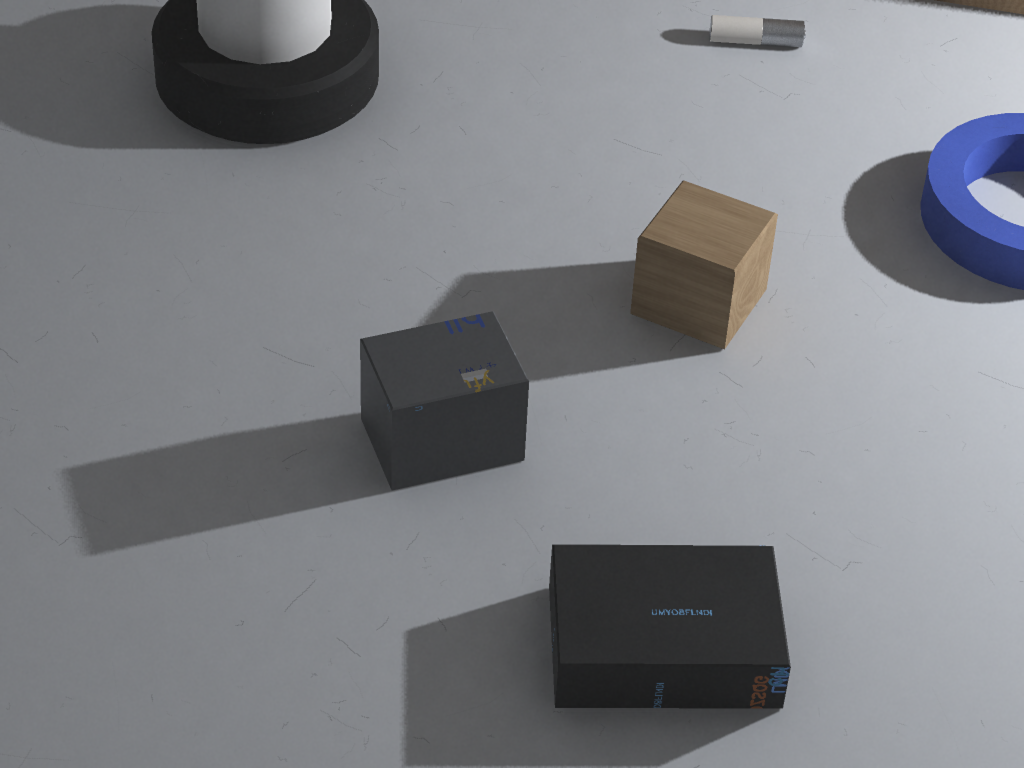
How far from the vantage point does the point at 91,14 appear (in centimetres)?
124.4

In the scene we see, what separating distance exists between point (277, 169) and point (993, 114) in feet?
1.23

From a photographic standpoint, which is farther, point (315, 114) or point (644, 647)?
point (315, 114)

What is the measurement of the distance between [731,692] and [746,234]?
0.24 metres

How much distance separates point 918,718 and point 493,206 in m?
0.36

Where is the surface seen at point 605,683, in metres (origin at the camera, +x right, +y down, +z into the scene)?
(0.037, 0.117, 0.905)

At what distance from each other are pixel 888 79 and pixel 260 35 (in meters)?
0.34

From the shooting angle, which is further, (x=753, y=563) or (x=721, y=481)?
(x=721, y=481)

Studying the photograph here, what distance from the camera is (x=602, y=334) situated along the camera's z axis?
1.07 meters

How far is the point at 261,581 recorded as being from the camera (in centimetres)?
95.8

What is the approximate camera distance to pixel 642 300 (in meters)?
1.08

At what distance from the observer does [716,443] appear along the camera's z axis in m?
1.03

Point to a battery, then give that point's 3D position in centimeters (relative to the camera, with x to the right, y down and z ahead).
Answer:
(757, 31), at (13.2, -18.9, 123.7)

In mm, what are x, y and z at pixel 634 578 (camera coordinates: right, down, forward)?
(49, 78, 930)

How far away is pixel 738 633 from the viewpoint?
2.991 ft

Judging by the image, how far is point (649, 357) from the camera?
41.94 inches

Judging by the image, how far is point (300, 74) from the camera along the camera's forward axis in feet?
3.79
